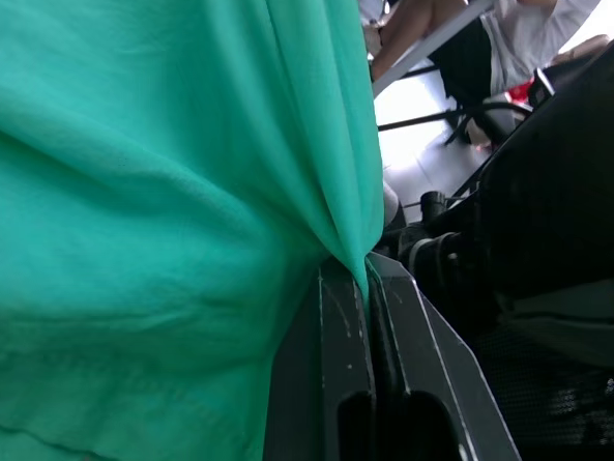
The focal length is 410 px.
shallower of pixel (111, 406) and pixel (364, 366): pixel (364, 366)
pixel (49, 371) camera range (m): 0.08
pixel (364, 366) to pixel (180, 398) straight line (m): 0.05
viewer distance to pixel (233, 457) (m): 0.09
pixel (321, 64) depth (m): 0.08
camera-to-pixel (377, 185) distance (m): 0.09
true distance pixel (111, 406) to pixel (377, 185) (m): 0.07
